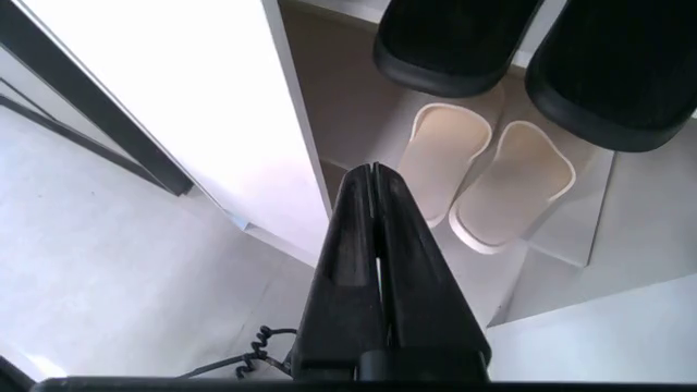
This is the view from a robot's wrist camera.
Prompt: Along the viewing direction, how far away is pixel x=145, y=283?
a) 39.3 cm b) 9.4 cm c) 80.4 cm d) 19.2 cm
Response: c) 80.4 cm

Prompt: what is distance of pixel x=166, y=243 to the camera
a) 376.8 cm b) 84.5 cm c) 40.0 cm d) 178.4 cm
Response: b) 84.5 cm

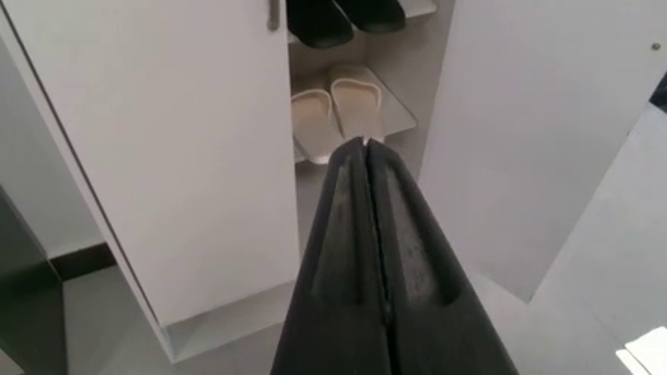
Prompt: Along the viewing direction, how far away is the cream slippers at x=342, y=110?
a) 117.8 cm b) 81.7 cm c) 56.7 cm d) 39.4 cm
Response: b) 81.7 cm

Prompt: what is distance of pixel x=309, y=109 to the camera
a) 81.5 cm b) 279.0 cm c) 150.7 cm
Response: a) 81.5 cm

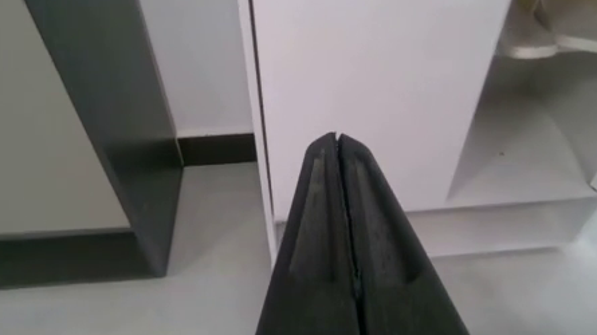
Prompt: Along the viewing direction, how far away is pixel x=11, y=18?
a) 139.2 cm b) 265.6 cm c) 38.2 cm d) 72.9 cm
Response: c) 38.2 cm

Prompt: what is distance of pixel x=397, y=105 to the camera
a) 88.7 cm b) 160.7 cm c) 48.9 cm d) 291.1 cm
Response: c) 48.9 cm

